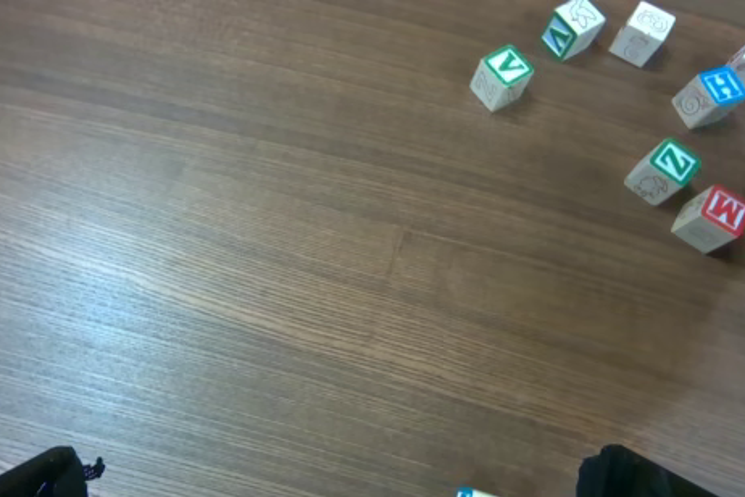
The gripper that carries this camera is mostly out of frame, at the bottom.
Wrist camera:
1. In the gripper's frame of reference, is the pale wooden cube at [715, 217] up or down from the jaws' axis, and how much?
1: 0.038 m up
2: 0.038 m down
2
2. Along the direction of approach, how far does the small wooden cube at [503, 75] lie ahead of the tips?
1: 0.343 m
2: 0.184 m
1
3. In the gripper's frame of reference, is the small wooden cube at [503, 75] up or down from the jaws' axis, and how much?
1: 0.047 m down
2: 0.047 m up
2
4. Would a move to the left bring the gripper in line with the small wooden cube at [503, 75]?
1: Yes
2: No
2
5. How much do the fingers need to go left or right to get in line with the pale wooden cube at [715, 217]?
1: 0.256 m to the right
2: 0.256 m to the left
1
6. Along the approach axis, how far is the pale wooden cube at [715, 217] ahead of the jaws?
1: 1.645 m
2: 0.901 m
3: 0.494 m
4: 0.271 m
4
